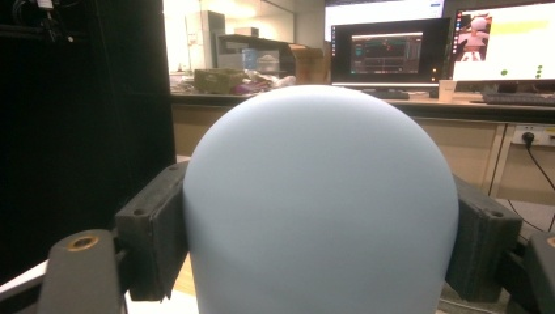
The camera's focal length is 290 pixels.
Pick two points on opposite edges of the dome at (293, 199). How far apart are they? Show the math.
Physical span: about 7.1 cm
Edge pixels: (185, 199), (457, 199)
Span in the image = 457 - 185 = 272 px
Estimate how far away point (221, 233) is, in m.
0.07
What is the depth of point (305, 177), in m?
0.07
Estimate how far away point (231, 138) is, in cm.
7.2
